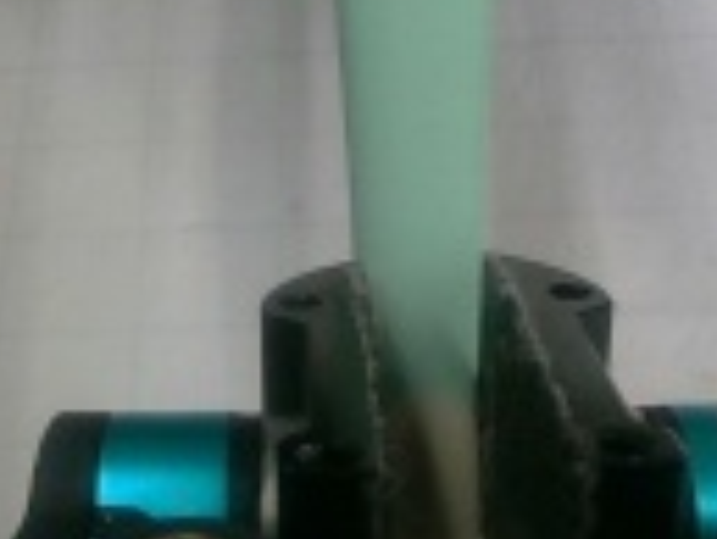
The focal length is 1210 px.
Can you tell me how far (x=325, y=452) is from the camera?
7.6 cm

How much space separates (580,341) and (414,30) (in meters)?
0.032

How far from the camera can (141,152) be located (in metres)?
0.216

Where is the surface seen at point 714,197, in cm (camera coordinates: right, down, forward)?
(6.0, -1.2, 20.8)

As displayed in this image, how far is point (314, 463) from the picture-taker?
2.93 inches

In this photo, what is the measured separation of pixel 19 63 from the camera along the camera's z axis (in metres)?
0.229

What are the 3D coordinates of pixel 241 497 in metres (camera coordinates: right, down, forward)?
(-0.008, 0.015, 0.077)

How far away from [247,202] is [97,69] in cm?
4.4

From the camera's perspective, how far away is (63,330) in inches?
7.73

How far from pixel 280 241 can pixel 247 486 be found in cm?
12.9

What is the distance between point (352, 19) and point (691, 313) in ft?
0.354

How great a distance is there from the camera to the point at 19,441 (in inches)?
7.28

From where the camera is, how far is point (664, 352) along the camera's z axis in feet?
0.628

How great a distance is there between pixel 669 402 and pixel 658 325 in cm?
1.4

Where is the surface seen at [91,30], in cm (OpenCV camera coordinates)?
(-5.2, -4.6, 23.3)

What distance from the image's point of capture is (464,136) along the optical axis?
10.0 cm

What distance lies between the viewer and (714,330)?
19.4cm
